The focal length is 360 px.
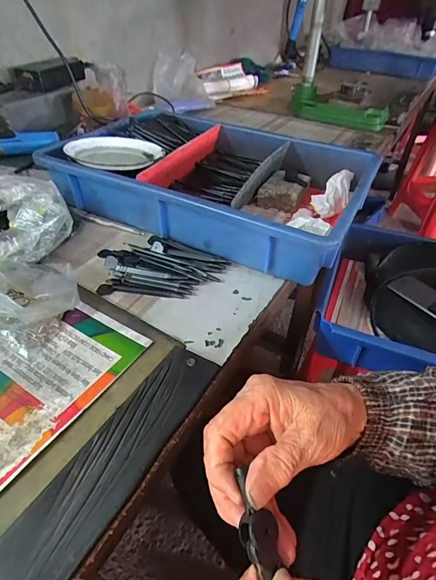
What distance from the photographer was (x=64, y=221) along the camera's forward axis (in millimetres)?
438

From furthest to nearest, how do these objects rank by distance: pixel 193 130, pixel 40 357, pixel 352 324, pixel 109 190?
1. pixel 193 130
2. pixel 352 324
3. pixel 109 190
4. pixel 40 357

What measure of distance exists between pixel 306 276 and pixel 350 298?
233 mm

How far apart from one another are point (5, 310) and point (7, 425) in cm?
11.3

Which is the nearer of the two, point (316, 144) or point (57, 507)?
point (57, 507)

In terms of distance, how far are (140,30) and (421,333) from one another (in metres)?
1.06

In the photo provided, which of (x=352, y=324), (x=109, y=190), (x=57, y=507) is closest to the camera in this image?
(x=57, y=507)

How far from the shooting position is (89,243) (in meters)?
0.49

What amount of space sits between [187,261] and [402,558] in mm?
347

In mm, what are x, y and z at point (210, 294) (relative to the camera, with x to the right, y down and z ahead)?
(-8, 5, 416)

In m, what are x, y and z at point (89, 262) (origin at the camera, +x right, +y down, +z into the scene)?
(-0.163, -0.035, 0.455)

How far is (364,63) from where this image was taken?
178.2 cm

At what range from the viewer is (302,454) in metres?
0.21

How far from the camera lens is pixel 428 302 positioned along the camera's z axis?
544 mm

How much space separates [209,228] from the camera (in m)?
0.44

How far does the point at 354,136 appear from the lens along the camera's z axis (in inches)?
36.12

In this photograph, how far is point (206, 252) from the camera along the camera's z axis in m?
0.47

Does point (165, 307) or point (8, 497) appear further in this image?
point (165, 307)

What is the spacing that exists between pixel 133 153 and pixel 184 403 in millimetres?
433

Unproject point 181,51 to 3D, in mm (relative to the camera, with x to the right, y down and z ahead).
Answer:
(-121, -800, 1205)

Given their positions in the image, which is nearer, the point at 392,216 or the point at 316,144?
the point at 316,144

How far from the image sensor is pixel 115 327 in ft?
1.20

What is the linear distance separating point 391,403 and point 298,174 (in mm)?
424
